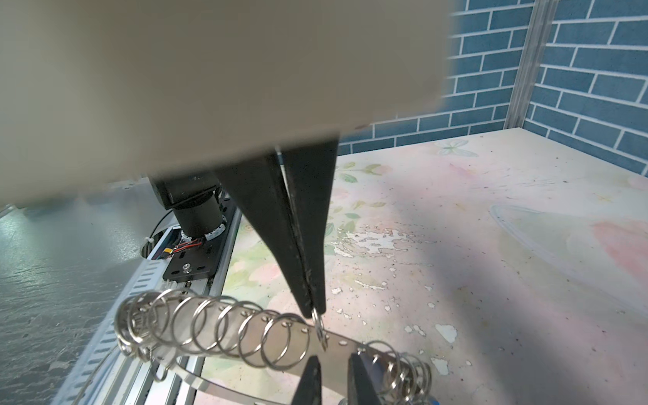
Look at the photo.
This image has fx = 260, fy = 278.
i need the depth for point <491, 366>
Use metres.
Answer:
around 0.225 metres
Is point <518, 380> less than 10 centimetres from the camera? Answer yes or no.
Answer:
no
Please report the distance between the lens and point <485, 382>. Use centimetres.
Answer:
around 21.5 centimetres
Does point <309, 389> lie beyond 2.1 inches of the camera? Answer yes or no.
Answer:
yes
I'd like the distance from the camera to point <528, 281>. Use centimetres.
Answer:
around 29.4 centimetres
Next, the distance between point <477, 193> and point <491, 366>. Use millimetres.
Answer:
around 303 millimetres
